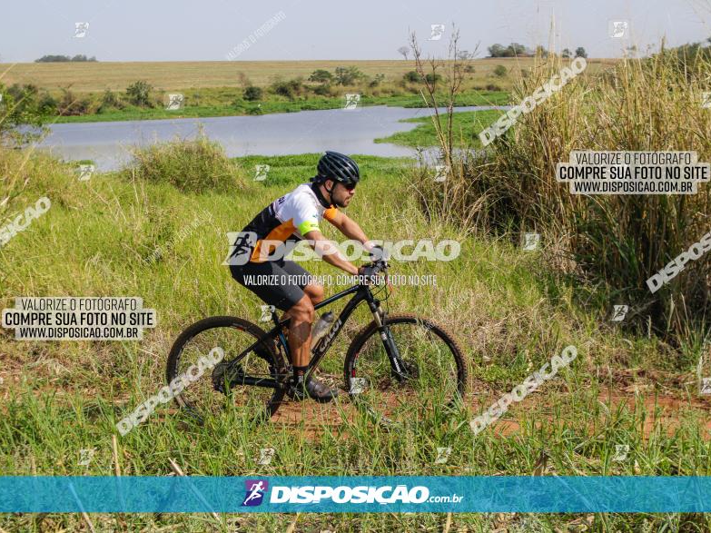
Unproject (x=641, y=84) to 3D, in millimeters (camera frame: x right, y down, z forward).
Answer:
(2764, -1755, 6770)

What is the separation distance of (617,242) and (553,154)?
1678 mm

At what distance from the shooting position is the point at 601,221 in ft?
23.0

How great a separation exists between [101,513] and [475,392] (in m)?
3.03

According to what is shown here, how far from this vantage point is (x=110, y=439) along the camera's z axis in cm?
457

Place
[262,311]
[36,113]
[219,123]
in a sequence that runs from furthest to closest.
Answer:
[219,123] > [36,113] > [262,311]

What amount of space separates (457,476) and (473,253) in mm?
4072

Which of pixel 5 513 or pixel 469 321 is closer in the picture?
pixel 5 513

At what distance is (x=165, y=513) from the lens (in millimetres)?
3986

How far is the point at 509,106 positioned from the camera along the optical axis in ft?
29.2

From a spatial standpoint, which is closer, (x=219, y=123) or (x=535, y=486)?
(x=535, y=486)

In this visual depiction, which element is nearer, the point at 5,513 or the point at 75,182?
the point at 5,513

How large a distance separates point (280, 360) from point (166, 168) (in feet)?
29.5

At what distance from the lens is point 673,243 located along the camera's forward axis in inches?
255

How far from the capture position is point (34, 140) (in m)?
14.1

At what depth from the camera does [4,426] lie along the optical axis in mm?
4689

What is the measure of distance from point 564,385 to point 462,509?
2261 millimetres

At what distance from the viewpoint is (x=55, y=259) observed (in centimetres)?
800

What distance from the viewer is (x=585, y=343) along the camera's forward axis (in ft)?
20.2

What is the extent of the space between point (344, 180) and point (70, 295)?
3749 millimetres

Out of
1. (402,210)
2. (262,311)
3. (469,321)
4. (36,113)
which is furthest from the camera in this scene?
(36,113)

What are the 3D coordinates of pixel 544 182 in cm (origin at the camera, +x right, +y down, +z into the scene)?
(215, -96, 797)

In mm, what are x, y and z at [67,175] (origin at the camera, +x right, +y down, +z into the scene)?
(-5263, -1660, 12751)
